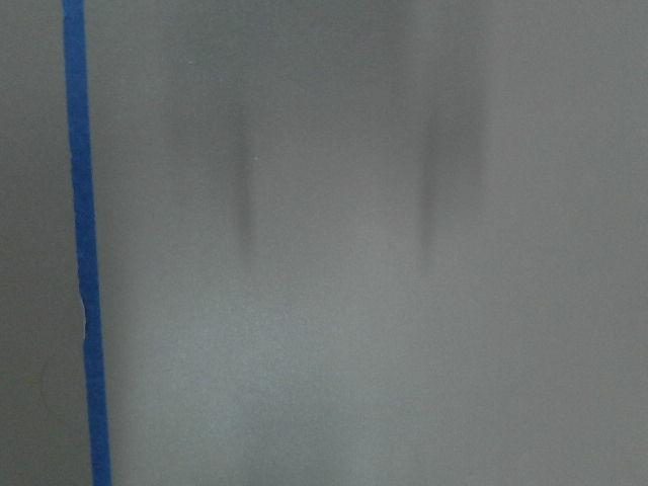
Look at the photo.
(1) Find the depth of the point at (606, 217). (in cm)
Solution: 27.8
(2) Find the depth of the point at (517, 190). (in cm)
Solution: 26.8
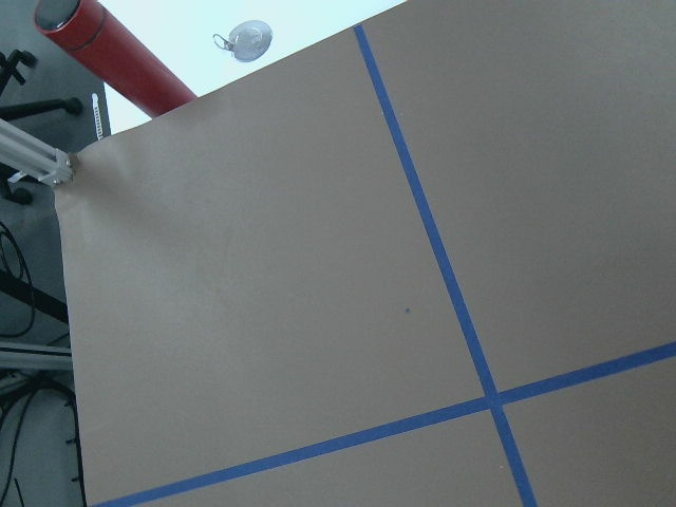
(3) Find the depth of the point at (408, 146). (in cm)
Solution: 46.6
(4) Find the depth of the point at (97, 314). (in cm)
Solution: 51.7
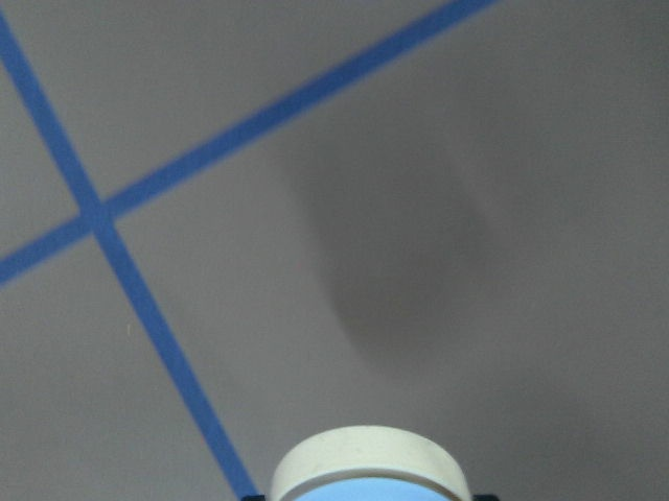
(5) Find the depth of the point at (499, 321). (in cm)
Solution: 23.0
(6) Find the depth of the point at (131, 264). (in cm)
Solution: 22.2
